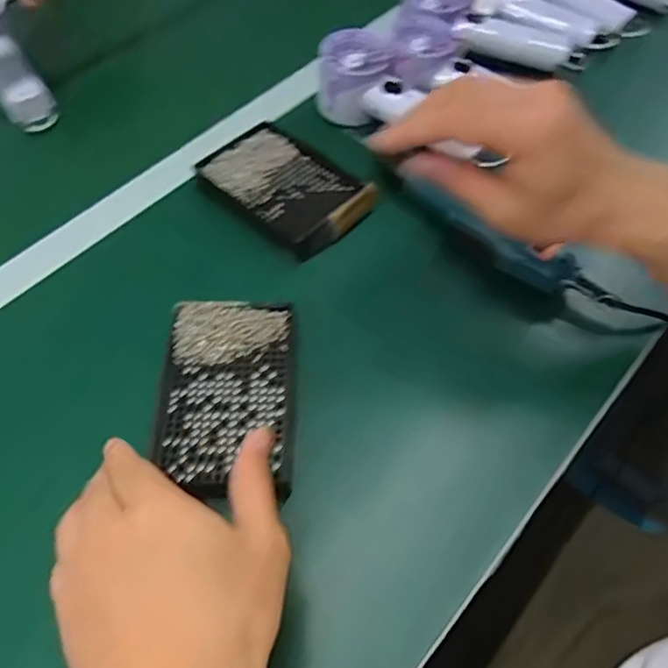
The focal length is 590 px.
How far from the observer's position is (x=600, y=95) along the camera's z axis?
67.4 cm

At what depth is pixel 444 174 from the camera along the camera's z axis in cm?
34.7

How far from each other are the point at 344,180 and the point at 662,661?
0.42 m

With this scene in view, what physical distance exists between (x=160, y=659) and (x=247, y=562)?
0.05 m

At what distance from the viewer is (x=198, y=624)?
0.807ft

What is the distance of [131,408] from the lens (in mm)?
560

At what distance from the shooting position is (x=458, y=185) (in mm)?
347

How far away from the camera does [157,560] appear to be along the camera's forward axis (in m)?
0.25

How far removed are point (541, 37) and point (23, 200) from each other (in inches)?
36.56

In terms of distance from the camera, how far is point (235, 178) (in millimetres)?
516

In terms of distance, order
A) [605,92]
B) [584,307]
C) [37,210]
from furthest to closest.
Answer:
[37,210] > [605,92] > [584,307]

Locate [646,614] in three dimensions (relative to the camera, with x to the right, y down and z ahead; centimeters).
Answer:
(22.8, 20.4, 43.1)

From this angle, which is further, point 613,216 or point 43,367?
point 43,367

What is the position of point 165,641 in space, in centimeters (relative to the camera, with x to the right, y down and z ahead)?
(-6.8, 12.4, 23.9)

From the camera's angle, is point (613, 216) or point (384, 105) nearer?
point (613, 216)

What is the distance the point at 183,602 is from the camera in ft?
0.81

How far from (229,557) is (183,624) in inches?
1.29

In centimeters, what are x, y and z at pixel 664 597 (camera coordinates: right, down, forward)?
(24.3, 19.3, 43.3)

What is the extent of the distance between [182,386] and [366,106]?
0.32 m

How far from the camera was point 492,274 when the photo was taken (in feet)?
1.48

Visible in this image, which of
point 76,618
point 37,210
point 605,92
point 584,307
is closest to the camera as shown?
point 76,618

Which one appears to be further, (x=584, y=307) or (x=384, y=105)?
(x=384, y=105)

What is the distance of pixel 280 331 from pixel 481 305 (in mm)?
159
